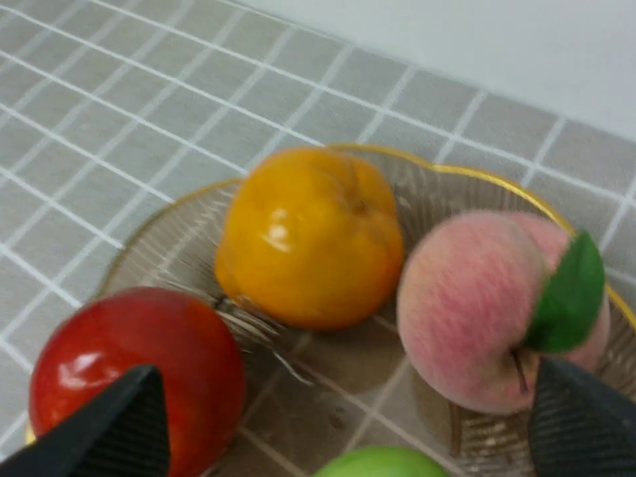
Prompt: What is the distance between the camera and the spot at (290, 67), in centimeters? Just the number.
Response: 41.2

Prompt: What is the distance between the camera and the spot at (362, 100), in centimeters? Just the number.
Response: 38.1

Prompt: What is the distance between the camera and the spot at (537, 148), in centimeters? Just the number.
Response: 33.7

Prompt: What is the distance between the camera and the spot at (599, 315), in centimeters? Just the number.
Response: 21.8

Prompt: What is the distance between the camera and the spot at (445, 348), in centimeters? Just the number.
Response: 22.5

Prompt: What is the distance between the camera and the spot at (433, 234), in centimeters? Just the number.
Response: 25.4

